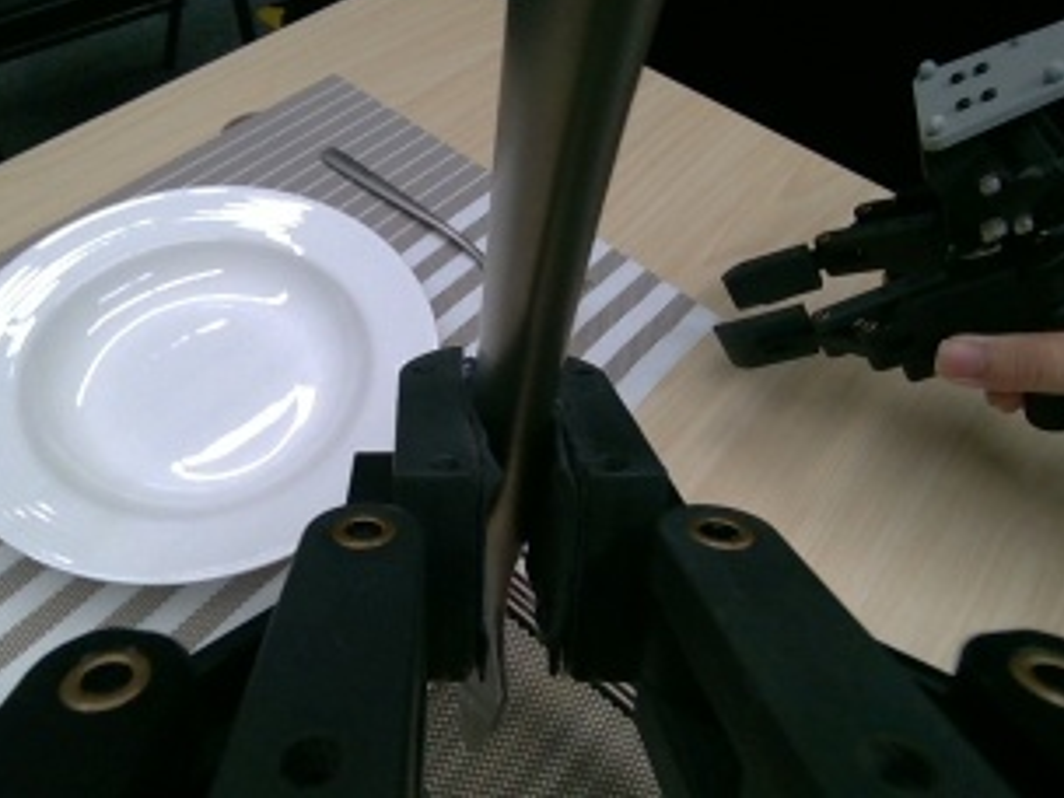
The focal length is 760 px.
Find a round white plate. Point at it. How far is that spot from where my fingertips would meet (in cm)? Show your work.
Where the fingertips would meet: pixel (498, 428), depth: about 11.4 cm
Round white plate: pixel (166, 369), depth: about 35.4 cm
Ahead = object depth - fingertip depth = 35.4 - 11.4 = 24.0 cm
Right of the fingertips: about -13.5 cm
Down from the fingertips: about -1.2 cm
Total distance = sqrt(ahead^2 + right^2 + down^2) = sqrt(24.0^2 + (-13.5)^2 + (-1.2)^2) = 27.6 cm
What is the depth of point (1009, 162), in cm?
25.5
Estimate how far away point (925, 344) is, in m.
0.291
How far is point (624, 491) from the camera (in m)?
0.078
